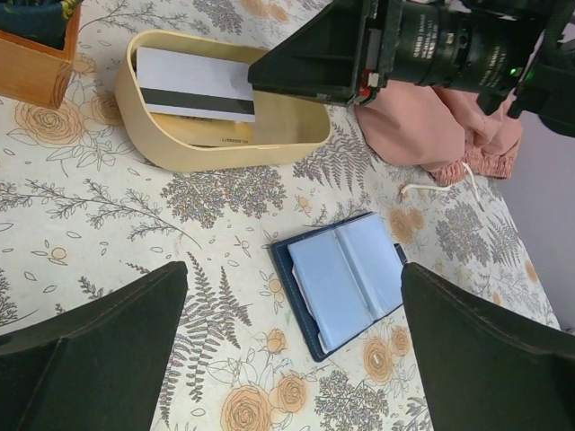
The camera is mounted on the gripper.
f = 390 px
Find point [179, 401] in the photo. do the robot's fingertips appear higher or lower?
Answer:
Higher.
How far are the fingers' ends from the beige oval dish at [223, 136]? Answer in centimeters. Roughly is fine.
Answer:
Approximately 19 centimetres.
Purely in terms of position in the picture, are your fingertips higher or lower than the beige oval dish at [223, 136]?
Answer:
Lower.
